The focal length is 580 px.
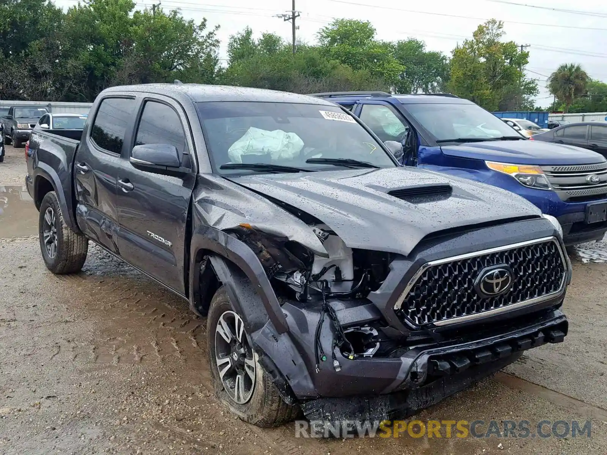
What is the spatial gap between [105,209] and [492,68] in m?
45.2

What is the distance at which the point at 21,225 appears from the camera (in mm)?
8953

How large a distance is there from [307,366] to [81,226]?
343 cm

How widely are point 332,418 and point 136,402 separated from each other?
4.30 feet

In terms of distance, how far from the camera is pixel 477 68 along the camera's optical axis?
44.0 metres

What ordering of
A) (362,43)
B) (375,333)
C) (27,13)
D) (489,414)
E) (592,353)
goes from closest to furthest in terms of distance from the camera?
(375,333) → (489,414) → (592,353) → (27,13) → (362,43)

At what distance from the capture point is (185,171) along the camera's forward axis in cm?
370

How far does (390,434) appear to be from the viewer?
3.14 m

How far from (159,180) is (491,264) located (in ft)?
7.36

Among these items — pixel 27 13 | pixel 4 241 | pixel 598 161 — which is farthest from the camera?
pixel 27 13

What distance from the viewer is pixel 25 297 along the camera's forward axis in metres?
5.40

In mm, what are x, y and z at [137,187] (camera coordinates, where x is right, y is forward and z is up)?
(-1190, 4195, 285)

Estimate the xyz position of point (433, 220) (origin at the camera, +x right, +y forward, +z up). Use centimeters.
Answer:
(64, 288, 3)

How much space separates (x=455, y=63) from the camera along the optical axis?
45188 millimetres

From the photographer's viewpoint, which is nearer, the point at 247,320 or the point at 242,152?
the point at 247,320

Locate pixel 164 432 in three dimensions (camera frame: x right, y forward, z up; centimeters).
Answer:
(-75, 315, -111)

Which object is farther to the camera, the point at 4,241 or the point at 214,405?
the point at 4,241

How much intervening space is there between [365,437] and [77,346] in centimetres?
235

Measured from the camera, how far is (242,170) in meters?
3.74

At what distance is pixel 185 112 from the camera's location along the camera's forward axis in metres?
3.98

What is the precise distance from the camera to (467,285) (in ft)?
9.25

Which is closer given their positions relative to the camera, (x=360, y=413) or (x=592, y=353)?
(x=360, y=413)

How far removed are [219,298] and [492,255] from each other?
4.90 ft
